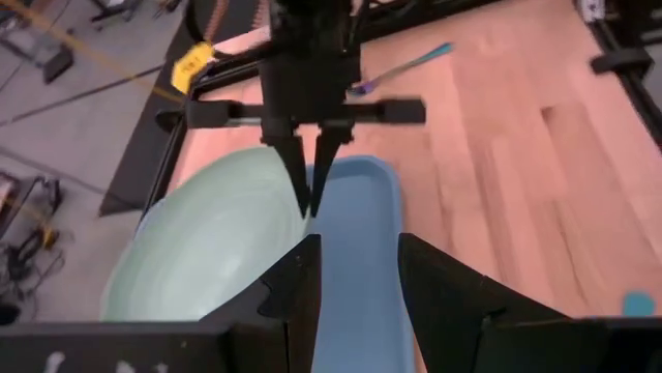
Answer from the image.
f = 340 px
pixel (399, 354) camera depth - 35 cm
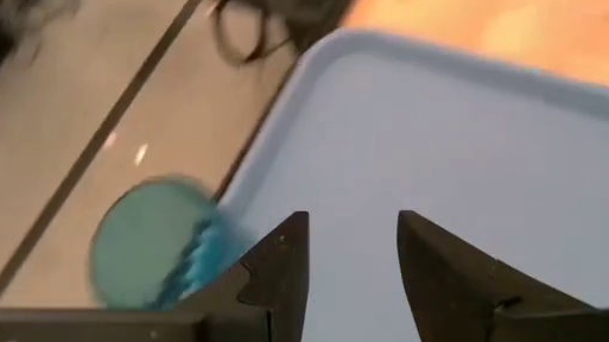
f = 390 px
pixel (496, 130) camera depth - 36 cm
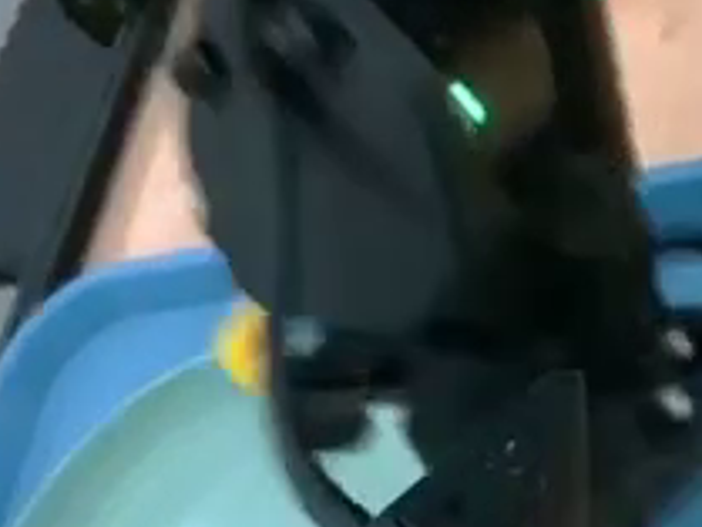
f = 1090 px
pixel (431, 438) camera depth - 26 cm
